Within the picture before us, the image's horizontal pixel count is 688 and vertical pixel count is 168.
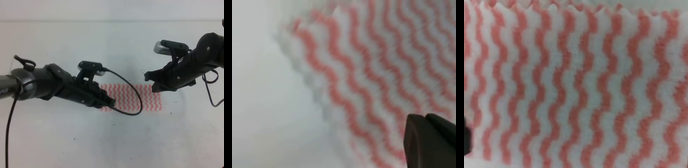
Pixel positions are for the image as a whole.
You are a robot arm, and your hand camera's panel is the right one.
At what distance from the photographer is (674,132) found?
187 mm

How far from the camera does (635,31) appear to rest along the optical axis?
0.193 metres

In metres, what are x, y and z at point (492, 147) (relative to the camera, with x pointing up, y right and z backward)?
(-0.042, -0.055, -0.223)

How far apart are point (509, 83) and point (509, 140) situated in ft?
0.121

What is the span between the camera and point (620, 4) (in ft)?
0.643

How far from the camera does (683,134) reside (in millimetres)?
186

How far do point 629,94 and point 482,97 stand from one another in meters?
0.098

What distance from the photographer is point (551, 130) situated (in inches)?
8.23

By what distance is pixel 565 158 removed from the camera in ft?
0.676

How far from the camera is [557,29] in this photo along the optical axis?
20.7 cm

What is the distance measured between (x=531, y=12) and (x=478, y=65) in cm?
5.1

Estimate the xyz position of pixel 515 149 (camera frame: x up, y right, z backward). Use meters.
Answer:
(-0.042, -0.039, -0.217)

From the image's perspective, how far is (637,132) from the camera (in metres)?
0.193
